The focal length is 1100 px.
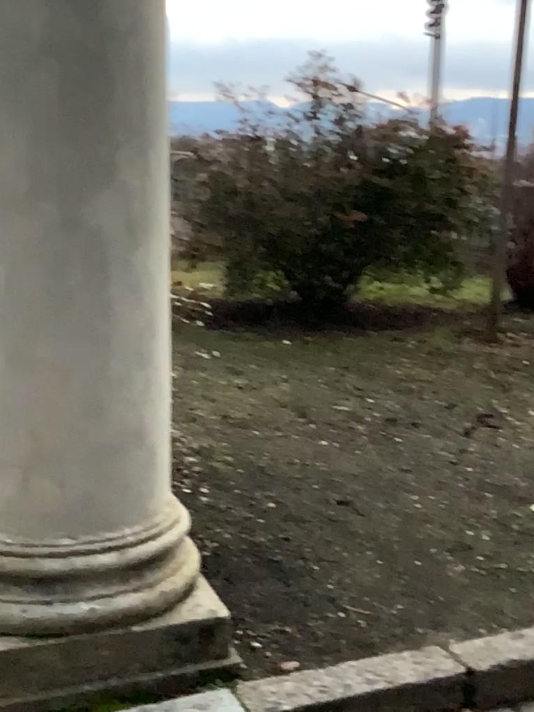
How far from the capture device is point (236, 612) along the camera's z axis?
313 cm

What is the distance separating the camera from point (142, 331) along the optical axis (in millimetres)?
2766

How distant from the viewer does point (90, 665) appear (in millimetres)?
2686

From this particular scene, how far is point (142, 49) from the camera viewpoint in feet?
8.58

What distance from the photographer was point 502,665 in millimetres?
2888

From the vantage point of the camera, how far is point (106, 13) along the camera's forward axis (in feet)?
8.25

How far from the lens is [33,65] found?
2.48 m

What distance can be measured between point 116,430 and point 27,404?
23 cm

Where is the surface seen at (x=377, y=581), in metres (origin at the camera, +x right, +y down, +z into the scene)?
(0.33, 0.69, 3.34)

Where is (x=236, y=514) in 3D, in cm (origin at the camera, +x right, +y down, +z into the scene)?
(-10, 54, 377)

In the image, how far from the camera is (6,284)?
2578 millimetres

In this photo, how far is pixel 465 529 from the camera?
12.2 ft

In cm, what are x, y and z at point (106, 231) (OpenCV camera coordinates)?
(-38, -29, 263)
